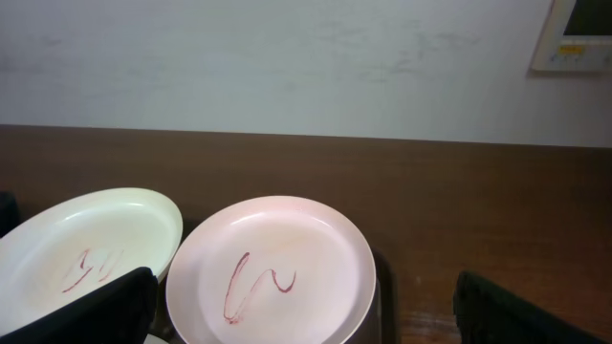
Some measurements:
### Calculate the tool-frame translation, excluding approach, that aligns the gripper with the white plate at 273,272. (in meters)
0.029 m left, 0.138 m down.

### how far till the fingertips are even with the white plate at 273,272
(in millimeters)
154 mm.

